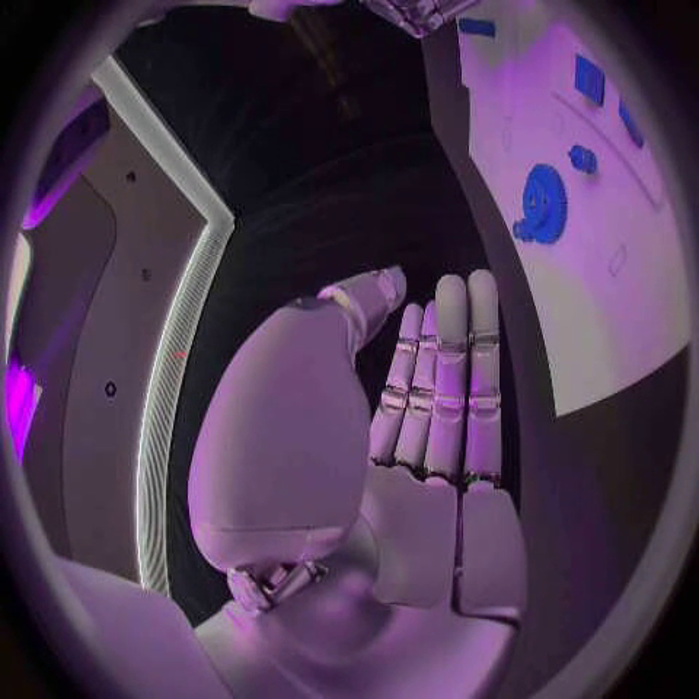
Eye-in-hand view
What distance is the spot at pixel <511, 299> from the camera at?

23.3 cm

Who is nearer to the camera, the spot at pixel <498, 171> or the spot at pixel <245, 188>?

the spot at pixel <498, 171>

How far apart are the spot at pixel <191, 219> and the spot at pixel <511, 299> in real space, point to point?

203.8 cm

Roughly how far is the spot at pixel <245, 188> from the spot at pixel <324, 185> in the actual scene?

80.5 cm

